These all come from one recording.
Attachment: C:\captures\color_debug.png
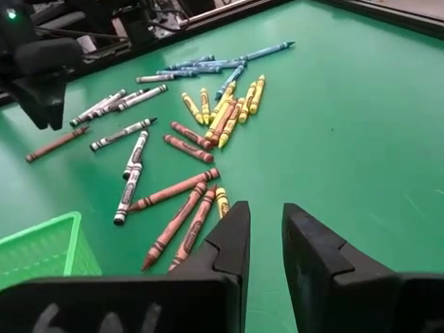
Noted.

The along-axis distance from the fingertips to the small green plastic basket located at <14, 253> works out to 82 mm.
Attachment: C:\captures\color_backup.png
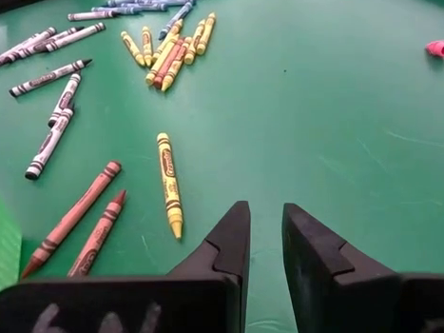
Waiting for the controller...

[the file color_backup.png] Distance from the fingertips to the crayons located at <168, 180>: 124 mm.
